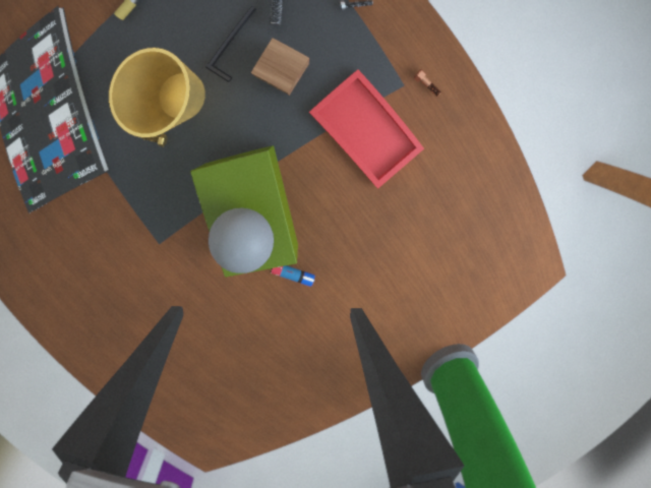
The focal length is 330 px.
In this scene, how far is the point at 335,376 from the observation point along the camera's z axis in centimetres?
44.9

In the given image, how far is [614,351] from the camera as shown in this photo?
1702mm

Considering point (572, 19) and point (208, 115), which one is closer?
point (208, 115)

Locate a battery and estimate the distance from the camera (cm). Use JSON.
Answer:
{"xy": [294, 275], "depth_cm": 36.7}

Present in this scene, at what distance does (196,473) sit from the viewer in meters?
1.898

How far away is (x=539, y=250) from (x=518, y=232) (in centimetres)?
5.4

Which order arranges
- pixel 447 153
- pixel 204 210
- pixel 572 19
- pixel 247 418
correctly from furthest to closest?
pixel 572 19 > pixel 247 418 > pixel 447 153 > pixel 204 210

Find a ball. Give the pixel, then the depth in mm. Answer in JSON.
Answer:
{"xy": [240, 240], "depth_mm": 249}

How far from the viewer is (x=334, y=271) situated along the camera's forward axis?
1.259 ft

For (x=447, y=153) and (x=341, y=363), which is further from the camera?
(x=341, y=363)

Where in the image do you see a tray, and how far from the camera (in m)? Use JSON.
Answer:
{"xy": [367, 128], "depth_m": 0.321}

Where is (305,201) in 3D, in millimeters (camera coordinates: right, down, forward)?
(-21, -45, 350)

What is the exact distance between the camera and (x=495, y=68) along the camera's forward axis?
3.342ft

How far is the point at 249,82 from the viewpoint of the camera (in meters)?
0.298

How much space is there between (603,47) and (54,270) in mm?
2073

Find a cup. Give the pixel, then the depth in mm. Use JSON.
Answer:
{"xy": [154, 93], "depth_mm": 279}

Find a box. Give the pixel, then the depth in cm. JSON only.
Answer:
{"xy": [251, 192], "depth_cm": 29.0}

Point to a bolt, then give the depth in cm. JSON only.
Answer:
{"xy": [158, 139], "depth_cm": 30.2}

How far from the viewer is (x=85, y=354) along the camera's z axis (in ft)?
1.386

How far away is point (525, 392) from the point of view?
1718 mm

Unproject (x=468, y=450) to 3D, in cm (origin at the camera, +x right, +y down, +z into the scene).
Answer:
(16.5, 22.7, 29.2)

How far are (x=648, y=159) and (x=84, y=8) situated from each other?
2.316 m

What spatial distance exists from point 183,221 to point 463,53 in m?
0.367
